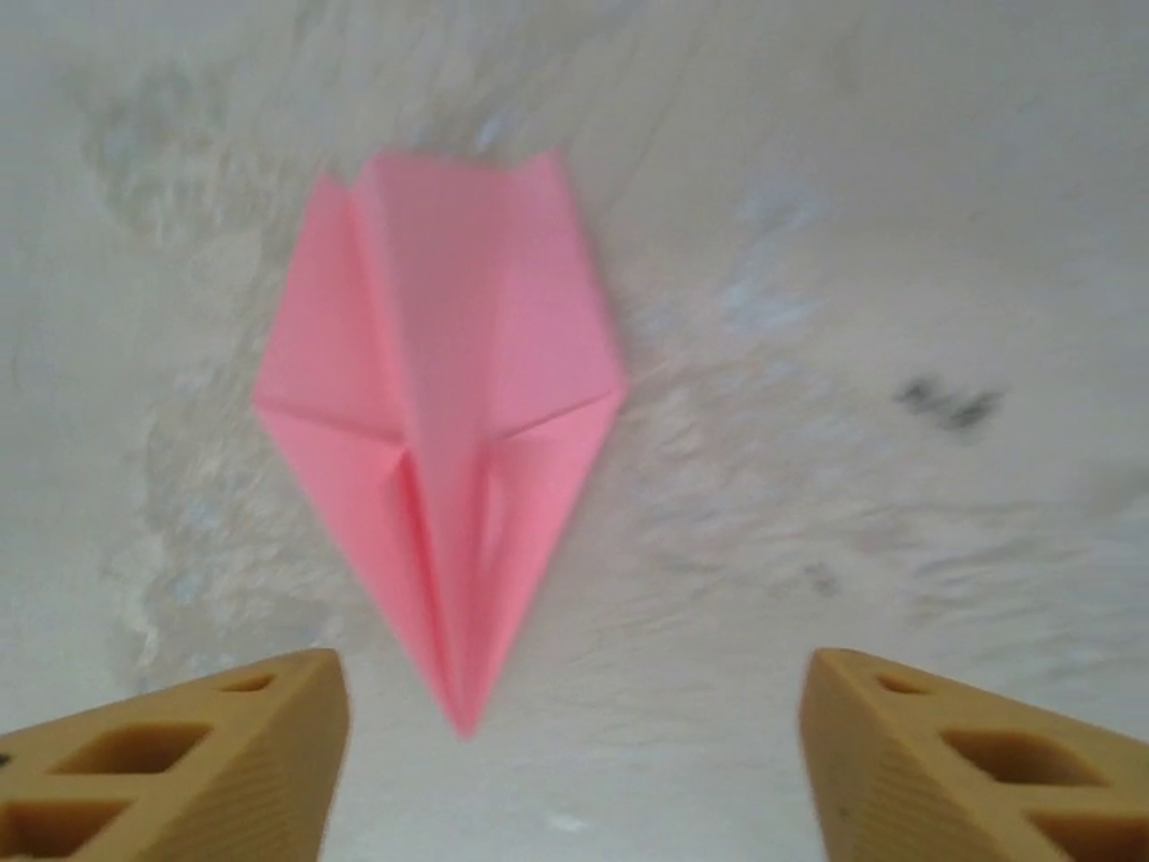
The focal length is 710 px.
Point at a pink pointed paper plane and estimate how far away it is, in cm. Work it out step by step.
Location: (440, 387)
Endpoints: (259, 370), (590, 468)
Size in the image = √((590 - 259)² + (468 - 370)²) = 345 px
Physical size ≈ 12.5 cm
Distance from the camera = focal length × physical size / size in the image = 710 × 12.5 / 345 = 25.7 cm
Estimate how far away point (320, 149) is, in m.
0.287
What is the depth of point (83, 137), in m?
0.303
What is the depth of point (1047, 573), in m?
0.233
